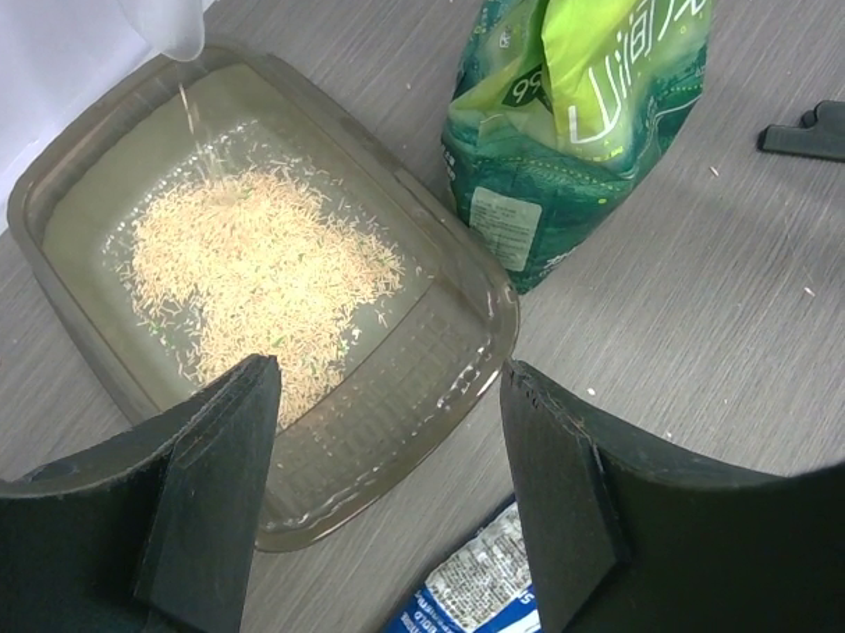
Should a person facing the camera turn left to look at the green bag near x=581, y=84?
yes
Suppose the green bag near x=581, y=84 gets nudged to the right in the picture; would it end up more centred?
no
If the image centre were the origin and the x-axis pointed right, would the smoky litter box near x=215, y=219's x value be negative or positive?
negative
